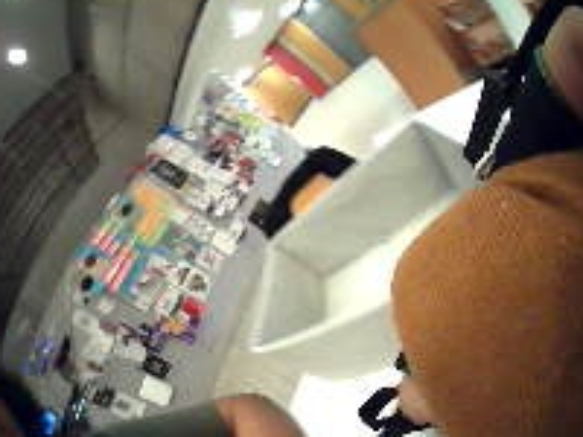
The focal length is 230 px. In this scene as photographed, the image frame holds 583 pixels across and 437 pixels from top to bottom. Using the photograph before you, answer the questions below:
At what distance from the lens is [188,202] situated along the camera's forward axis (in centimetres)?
227.6

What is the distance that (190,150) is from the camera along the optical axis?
98.77 inches

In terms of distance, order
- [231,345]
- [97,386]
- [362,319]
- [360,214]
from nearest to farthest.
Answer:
[362,319] → [360,214] → [97,386] → [231,345]

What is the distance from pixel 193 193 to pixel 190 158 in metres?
0.454

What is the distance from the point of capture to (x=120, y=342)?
56.30 inches

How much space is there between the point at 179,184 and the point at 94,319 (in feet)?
5.164

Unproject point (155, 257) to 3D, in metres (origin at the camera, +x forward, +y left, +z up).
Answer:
(1.891, 1.277, -0.350)

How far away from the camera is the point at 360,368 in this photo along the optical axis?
0.815ft

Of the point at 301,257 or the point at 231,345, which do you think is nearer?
the point at 301,257

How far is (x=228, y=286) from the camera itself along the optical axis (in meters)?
2.250

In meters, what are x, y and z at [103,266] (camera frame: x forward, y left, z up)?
(1.571, 1.659, -0.386)

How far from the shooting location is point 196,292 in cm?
201.8

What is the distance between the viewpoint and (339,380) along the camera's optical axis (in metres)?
0.277

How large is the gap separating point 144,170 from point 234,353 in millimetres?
2132

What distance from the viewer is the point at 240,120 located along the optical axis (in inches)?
124.03

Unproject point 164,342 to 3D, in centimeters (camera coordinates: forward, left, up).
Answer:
(166.3, 114.9, -110.6)

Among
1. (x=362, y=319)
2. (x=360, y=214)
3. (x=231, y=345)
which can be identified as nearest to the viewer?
(x=362, y=319)

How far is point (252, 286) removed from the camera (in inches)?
95.36

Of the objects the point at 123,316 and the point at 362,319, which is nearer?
the point at 362,319

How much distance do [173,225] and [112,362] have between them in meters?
1.425

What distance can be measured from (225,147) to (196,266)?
1.593 m

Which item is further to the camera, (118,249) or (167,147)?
(167,147)

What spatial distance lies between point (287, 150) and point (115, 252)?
2727 millimetres
